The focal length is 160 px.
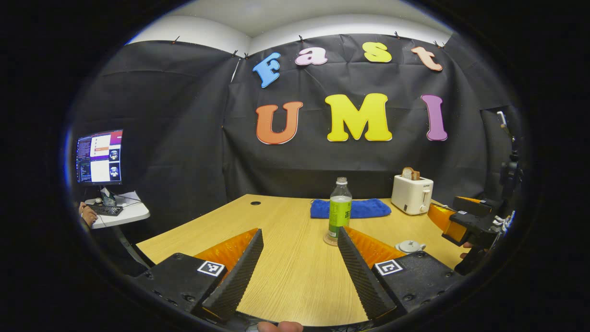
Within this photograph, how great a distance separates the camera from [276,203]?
2.357ft

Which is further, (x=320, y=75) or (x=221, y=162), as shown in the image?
(x=221, y=162)

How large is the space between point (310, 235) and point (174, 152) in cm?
81.5

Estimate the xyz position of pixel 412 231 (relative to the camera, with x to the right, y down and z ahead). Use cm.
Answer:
(38.1, 23.9, 34.5)

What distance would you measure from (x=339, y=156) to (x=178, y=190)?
906mm

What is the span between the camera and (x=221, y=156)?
942 millimetres

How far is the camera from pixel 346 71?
2.337 feet

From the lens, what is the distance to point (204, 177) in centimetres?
82.5

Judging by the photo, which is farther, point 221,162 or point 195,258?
point 221,162

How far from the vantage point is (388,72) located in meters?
0.621

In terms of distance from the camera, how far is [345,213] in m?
0.360

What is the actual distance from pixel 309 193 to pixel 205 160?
26.28 inches

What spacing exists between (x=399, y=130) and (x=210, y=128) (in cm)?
111.1

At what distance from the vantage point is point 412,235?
0.320 meters

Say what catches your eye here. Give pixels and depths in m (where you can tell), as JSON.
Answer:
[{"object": "small white side table", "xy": [129, 214]}, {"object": "wooden bench", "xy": [290, 242], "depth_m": 0.383}, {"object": "lit monitor", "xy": [99, 157]}]

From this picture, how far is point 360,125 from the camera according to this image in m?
0.709

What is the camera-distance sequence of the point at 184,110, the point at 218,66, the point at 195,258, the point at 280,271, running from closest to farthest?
the point at 195,258, the point at 280,271, the point at 184,110, the point at 218,66

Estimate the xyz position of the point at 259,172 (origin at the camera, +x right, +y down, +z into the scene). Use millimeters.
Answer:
(-210, 46, 887)
